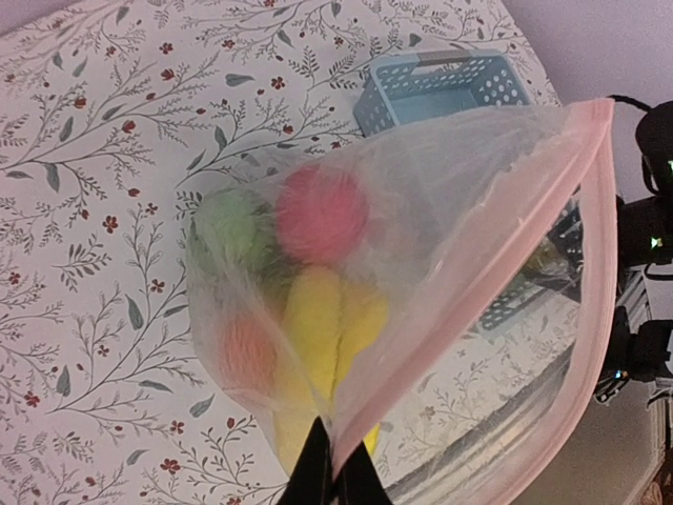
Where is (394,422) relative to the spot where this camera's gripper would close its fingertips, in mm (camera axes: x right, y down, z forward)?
(67, 139, 263)

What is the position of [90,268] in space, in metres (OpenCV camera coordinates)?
(-0.236, 0.020, 0.295)

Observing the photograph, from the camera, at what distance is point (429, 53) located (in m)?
0.339

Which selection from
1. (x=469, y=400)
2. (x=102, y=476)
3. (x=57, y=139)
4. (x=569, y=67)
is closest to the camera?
(x=102, y=476)

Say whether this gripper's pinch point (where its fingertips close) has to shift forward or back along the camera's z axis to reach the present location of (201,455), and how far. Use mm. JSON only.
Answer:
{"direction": "forward", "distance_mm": 206}

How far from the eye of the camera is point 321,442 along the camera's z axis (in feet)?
0.251

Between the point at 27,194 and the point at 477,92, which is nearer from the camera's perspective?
the point at 27,194

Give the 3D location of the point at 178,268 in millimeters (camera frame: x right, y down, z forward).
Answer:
(-148, 20, 321)

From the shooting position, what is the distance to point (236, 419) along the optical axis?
0.316m

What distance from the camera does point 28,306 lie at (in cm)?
26.9

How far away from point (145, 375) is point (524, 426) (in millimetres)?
481

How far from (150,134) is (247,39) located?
0.163m

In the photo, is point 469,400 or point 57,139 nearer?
point 57,139

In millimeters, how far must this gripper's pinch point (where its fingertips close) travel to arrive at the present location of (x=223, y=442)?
279

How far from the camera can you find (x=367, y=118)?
36.9 cm

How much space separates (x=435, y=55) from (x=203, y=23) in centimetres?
27.6

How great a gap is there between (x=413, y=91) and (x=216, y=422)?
0.431m

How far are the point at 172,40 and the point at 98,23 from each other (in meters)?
0.113

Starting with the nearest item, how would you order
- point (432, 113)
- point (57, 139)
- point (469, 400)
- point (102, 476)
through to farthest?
point (102, 476) → point (57, 139) → point (469, 400) → point (432, 113)

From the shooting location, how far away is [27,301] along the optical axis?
0.269m

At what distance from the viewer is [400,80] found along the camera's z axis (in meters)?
0.364

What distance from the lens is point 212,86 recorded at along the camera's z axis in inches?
13.85

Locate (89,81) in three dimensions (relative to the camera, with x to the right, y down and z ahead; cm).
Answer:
(-27.5, -18.8, 31.2)

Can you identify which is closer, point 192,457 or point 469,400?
point 192,457

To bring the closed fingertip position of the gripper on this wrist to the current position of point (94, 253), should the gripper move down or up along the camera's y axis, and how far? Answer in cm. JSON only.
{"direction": "up", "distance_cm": 4.7}

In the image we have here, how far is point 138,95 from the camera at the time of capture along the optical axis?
327 mm

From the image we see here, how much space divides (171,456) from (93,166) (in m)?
0.303
